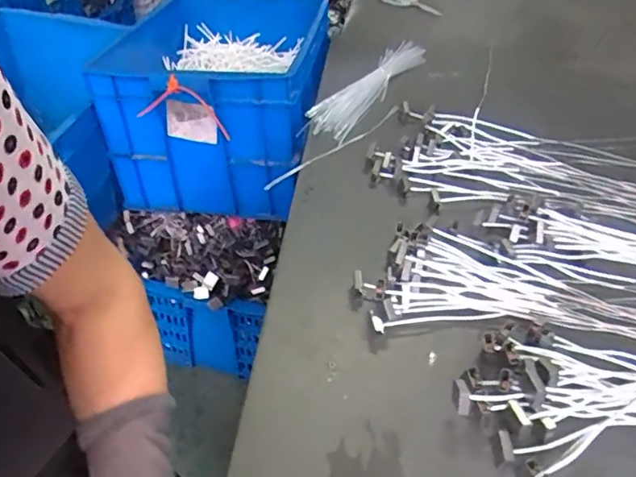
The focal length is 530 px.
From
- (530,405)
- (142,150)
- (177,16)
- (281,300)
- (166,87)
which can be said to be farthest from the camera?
(177,16)

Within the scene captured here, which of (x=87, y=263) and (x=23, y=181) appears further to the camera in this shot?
(x=87, y=263)

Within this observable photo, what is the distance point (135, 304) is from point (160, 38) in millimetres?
1174

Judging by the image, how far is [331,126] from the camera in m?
1.005

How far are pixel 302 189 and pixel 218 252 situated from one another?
39.5 cm

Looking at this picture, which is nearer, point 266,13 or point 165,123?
point 165,123

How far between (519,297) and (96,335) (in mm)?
543

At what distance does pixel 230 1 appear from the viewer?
1448 mm

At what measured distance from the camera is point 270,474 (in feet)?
1.841

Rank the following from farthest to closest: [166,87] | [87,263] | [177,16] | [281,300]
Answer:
[177,16]
[166,87]
[281,300]
[87,263]

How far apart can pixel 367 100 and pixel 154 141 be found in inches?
17.48

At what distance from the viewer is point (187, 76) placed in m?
0.969

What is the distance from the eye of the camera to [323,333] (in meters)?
0.686

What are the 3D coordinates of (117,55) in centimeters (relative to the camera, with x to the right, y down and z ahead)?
(-54.3, -49.6, 142.9)

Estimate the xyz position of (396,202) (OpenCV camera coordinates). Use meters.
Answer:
(0.126, -0.058, 0.868)

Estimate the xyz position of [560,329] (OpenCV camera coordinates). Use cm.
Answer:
(31.0, 11.6, 69.2)

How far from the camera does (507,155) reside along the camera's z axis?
964mm

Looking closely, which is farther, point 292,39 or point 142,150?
point 292,39

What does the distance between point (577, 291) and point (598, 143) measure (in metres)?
0.421

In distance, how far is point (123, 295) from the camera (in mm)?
419

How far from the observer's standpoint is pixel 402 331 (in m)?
0.691

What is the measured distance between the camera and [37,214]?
12.34 inches

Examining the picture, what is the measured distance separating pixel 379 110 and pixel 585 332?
59.5cm
